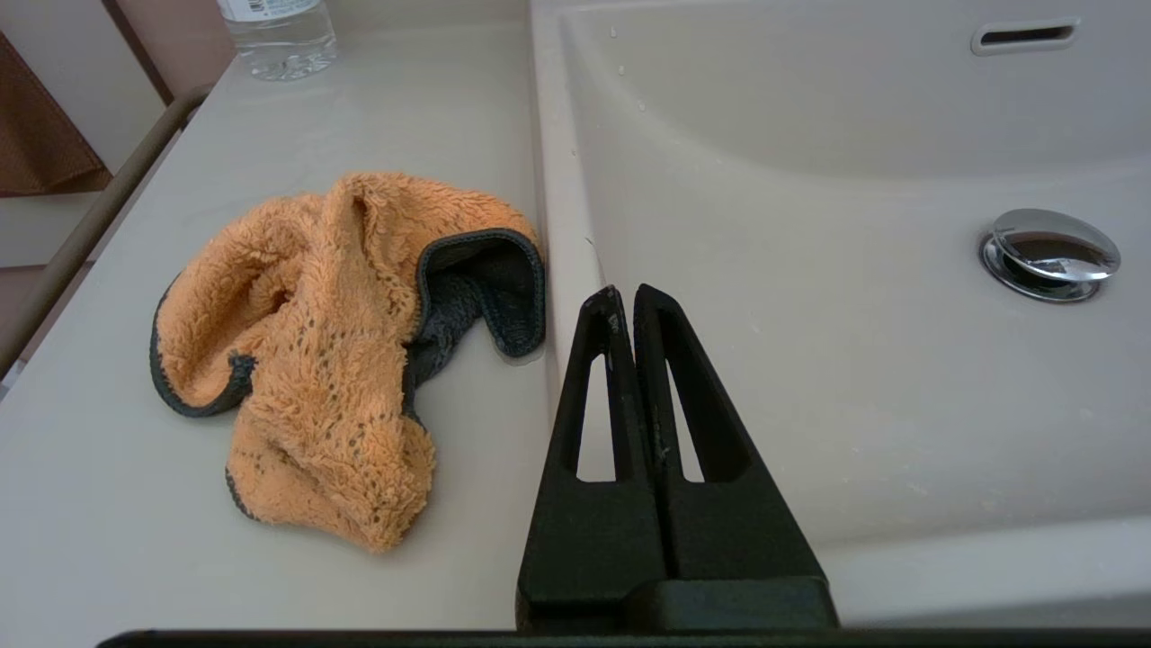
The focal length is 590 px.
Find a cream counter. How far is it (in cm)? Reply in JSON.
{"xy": [108, 504], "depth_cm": 20.2}
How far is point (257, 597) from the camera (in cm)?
17.9
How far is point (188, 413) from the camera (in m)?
0.222
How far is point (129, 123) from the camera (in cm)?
61.6
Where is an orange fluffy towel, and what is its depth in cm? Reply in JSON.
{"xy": [314, 342], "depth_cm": 18.1}
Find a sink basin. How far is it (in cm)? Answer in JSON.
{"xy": [810, 361], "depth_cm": 28.8}
